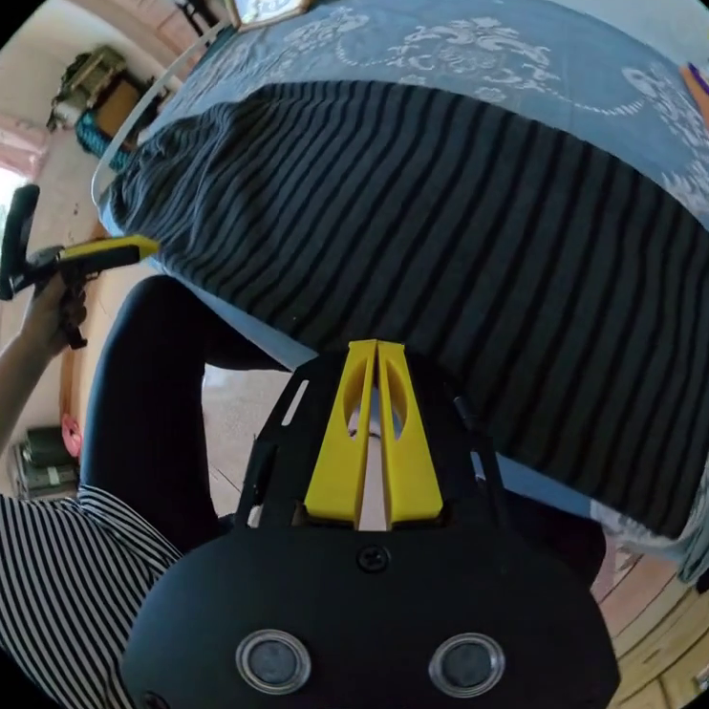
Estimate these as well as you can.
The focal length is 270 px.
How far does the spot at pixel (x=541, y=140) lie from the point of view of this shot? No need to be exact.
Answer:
18 cm
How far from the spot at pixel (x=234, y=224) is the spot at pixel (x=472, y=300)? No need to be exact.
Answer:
33 cm
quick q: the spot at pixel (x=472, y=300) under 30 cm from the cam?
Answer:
Yes
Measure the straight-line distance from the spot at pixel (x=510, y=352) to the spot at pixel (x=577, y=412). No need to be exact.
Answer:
8 cm
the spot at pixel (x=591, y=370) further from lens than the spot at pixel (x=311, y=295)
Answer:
No
